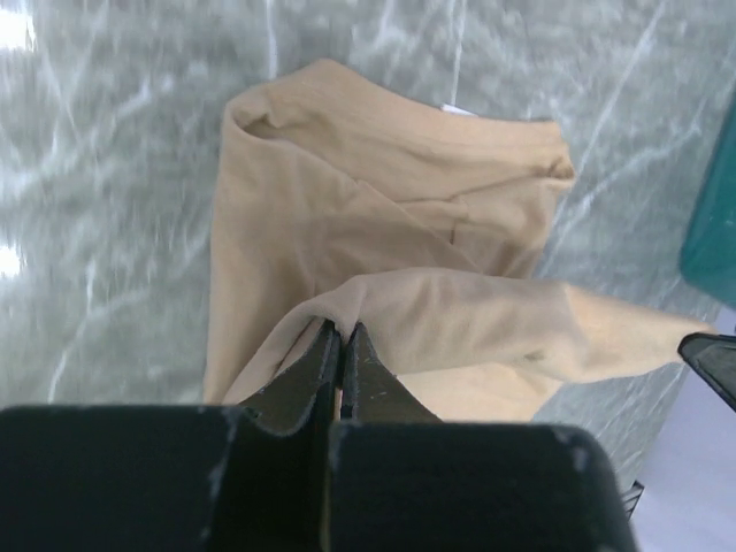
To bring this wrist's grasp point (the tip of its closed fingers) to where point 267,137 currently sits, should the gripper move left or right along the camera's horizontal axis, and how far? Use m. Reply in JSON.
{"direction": "left", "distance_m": 0.041}

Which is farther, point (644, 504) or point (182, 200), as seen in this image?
point (644, 504)

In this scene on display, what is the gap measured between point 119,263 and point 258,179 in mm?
75

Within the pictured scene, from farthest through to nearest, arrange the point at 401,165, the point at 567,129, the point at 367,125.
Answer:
the point at 567,129 → the point at 401,165 → the point at 367,125

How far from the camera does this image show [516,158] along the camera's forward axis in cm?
29.2

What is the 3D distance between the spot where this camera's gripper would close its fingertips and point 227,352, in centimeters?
10.6

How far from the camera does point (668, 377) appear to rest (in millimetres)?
591

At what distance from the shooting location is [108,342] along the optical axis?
21.8 cm

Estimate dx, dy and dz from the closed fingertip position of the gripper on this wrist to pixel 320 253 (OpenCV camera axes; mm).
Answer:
(-18, -31, 88)

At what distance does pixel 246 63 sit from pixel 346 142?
6.0 centimetres

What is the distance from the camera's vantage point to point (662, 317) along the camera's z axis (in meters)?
0.233

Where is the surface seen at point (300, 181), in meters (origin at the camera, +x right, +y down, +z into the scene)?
(-0.032, -0.048, 0.222)

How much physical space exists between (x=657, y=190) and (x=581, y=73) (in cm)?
16.5

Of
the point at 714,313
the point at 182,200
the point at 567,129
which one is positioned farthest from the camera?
the point at 714,313

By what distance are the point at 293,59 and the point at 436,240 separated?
0.126 metres

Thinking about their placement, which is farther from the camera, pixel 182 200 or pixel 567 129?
pixel 567 129

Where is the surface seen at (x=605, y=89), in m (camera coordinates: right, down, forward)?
(0.171, -0.136, 0.319)

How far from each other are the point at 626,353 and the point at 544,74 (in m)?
0.179

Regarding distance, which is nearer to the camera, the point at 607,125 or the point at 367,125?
the point at 367,125

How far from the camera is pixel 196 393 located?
253 millimetres

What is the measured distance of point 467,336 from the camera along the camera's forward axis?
188 mm

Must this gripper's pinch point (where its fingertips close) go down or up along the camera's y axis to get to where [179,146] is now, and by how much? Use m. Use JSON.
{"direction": "up", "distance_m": 0.077}

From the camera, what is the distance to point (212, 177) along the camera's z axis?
0.696 feet

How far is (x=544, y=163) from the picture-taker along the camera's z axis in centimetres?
30.6

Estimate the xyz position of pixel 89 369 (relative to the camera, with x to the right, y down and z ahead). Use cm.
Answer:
(-13.6, 4.5, 21.9)

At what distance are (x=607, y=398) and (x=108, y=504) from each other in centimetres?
59.1

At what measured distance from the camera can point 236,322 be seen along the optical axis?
0.226 metres
